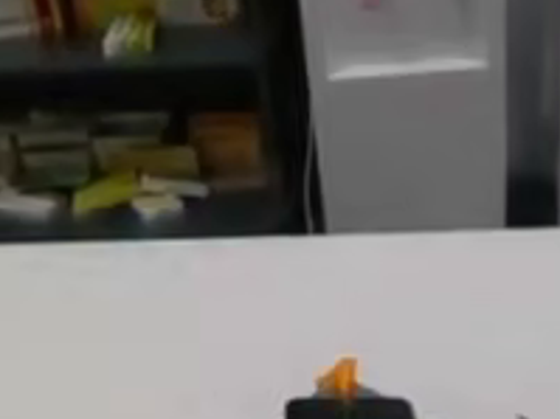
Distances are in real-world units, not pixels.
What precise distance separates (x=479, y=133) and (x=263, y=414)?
1138 mm

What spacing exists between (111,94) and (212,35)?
0.344m

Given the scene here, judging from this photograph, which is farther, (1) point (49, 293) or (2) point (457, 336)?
(1) point (49, 293)

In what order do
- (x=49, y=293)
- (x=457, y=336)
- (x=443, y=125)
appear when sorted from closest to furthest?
(x=457, y=336) < (x=49, y=293) < (x=443, y=125)

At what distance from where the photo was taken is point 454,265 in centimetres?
40.2

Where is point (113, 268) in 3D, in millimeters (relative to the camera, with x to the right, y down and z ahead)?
(-77, 27, 433)

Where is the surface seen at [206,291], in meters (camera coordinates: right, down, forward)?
(-0.032, 0.036, 0.410)

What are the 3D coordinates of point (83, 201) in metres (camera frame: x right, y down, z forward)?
(-0.370, -0.016, 1.762)

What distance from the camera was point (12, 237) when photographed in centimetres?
173.6

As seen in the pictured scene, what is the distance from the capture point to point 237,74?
1.769m

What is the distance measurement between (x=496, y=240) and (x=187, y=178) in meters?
1.402

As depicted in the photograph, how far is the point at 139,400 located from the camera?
0.359m

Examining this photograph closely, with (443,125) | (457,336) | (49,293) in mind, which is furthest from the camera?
(443,125)

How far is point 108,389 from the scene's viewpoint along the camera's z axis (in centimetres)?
36.6

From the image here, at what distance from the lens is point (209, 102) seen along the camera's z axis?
182.4cm

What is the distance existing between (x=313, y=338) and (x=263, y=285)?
0.143ft

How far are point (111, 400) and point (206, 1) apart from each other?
4.329ft

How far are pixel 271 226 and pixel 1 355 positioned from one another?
1281mm

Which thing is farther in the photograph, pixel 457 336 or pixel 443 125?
pixel 443 125

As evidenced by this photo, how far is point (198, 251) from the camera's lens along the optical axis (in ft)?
1.429

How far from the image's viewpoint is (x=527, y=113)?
174.6cm

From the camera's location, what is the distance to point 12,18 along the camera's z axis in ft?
5.522
